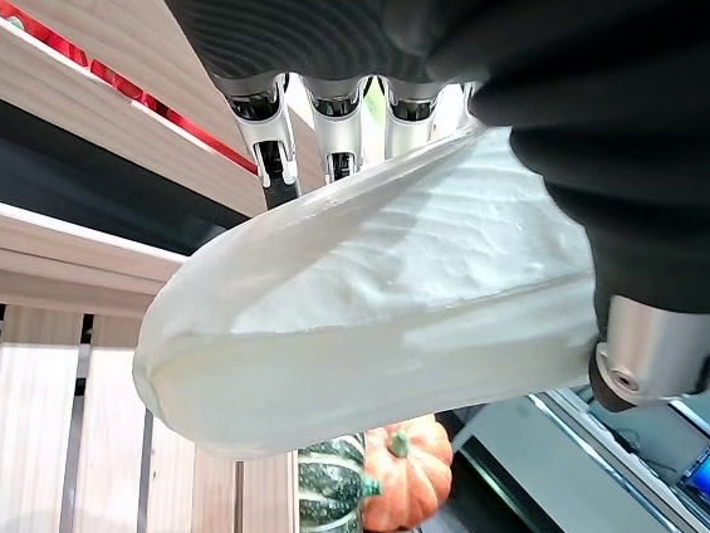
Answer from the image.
How much is the distance from the point at (137, 165) to the point at (323, 283) (cm)? A rough figure will do.
30 centimeters

Please compute the straight-line distance between the point at (28, 141) and the point at (597, 233). Report lengths in cm. A rough figure will do.
37 centimeters

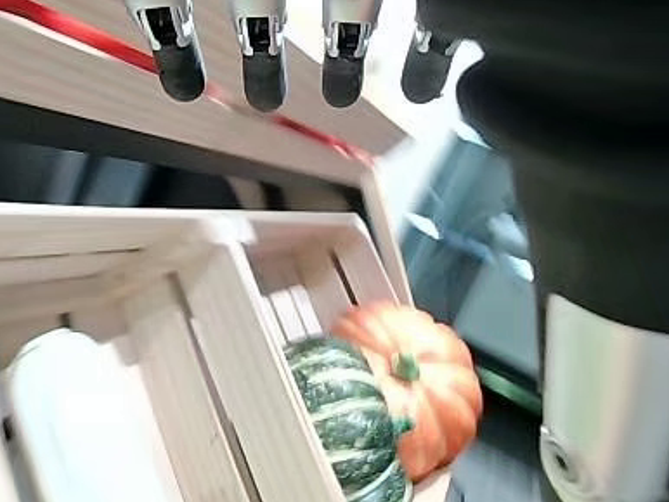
How much is the distance from the point at (292, 414) to the point at (312, 359) (cm)? A rough figure will do.
9 centimeters

Please compute the straight-line distance between the point at (396, 400) and the point at (338, 25). Report lengths in cm. A rough figure will do.
59 centimeters

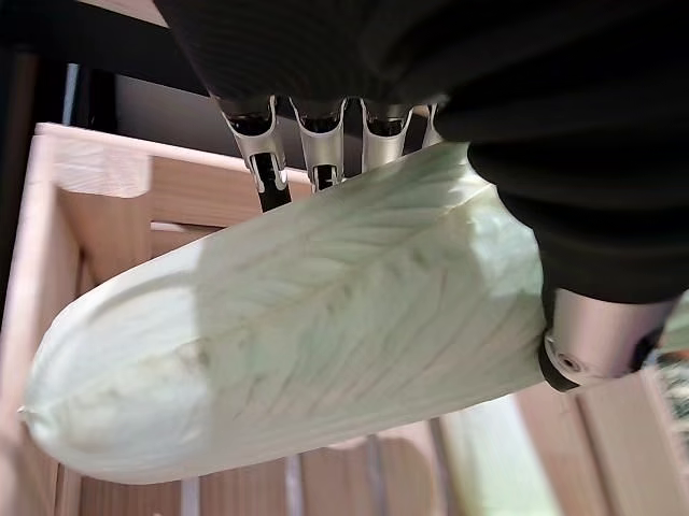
How much is the distance from the point at (598, 486) to the point at (430, 139) (cm)? A rough figure will do.
43 centimeters

Please compute the straight-line distance between the point at (521, 229) and the point at (197, 447). Report lengths in cm. A rough figure will do.
11 centimeters

